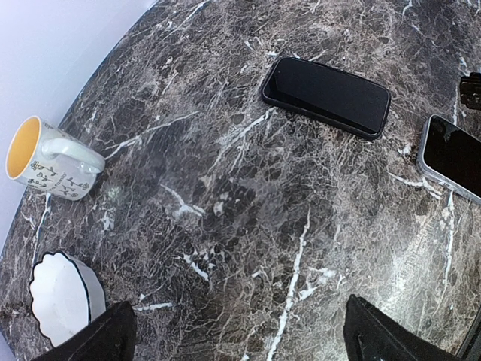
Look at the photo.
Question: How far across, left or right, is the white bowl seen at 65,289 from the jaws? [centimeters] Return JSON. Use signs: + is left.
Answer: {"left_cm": 24.7}

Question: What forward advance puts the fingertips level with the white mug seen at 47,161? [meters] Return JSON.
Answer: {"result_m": 0.174}

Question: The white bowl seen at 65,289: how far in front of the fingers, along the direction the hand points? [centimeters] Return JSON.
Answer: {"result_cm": 14.4}

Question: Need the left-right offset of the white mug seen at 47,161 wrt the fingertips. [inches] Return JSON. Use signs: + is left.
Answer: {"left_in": 8.8}

